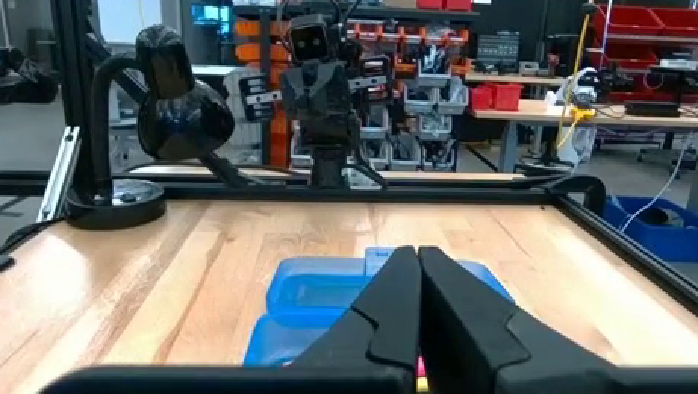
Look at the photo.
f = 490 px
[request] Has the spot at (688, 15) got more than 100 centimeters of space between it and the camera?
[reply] yes
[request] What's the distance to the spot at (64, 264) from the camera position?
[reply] 52.7 centimeters
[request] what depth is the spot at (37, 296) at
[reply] 46.5 centimeters
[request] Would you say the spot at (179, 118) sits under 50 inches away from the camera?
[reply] yes
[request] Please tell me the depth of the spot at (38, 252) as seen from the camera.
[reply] 55.0 centimeters
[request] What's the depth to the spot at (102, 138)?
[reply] 65.1 centimeters
